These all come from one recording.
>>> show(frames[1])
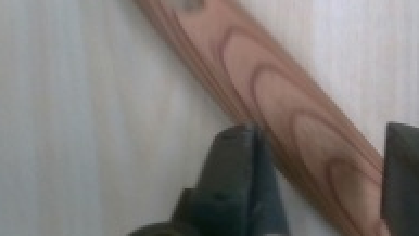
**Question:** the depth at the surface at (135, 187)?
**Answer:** 13.9 centimetres

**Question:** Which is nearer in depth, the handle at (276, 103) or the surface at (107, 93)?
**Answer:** the handle at (276, 103)

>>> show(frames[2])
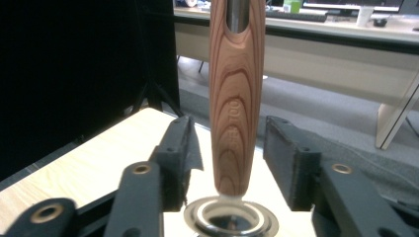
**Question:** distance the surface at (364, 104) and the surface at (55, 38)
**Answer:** 219.7 centimetres

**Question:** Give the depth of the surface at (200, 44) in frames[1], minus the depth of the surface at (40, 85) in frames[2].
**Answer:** -83.7 centimetres

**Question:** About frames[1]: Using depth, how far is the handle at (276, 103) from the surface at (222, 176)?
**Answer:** 3.5 centimetres

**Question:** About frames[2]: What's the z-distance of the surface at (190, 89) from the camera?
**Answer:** 211.4 centimetres

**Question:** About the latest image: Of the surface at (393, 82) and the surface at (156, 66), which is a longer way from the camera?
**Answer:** the surface at (156, 66)

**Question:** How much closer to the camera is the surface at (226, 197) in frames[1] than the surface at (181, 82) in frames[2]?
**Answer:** 216.1 centimetres

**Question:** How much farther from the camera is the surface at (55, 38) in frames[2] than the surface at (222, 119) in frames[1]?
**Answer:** 81.7 centimetres

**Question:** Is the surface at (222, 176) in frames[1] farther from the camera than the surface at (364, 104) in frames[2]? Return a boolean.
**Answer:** false

